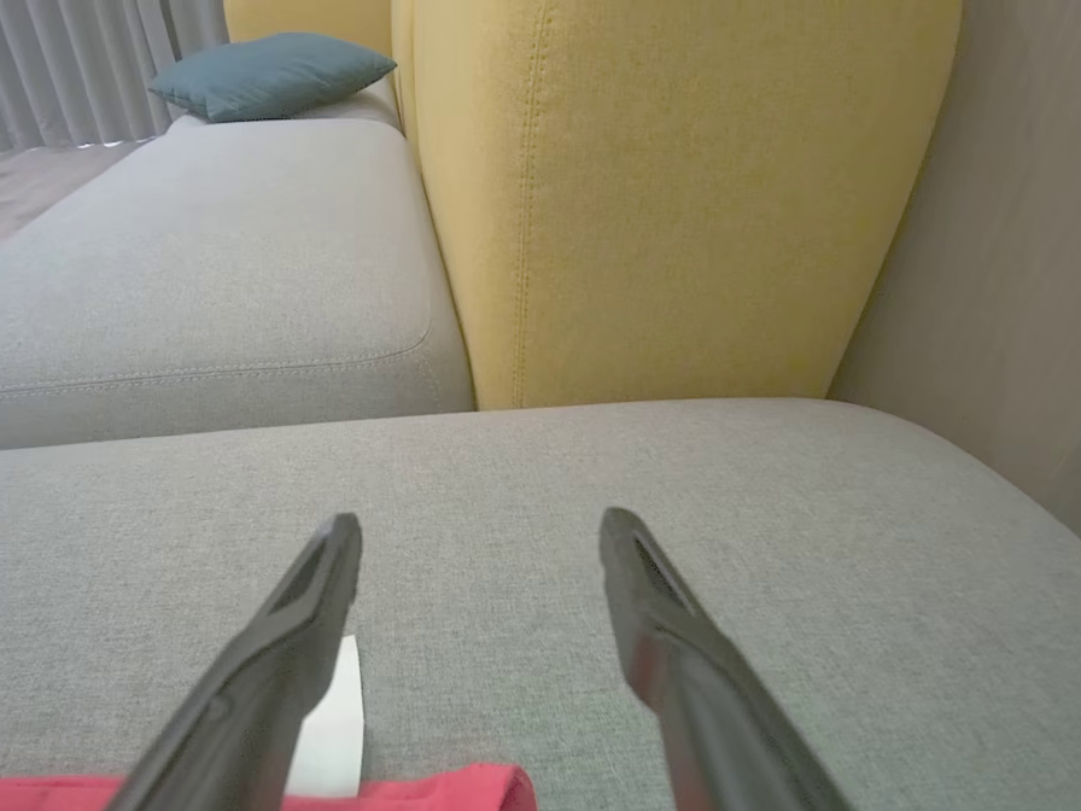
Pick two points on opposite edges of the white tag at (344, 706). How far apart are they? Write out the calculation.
Physical span: about 4.9 cm
Endpoints: (320, 797), (359, 651)
Span in the image = sqrt((359 - 320)^2 + (797 - 651)^2) = 151 px
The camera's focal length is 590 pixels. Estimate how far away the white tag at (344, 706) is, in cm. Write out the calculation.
Distance = focal length * physical span / span in the image = 590 * 4.9 / 151 = 19.1 cm
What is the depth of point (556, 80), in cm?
34.8
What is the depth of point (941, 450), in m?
0.36
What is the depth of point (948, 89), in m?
0.40
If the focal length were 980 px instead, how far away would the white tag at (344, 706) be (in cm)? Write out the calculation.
Distance = focal length * physical span / span in the image = 980 * 4.9 / 151 = 31.8 cm
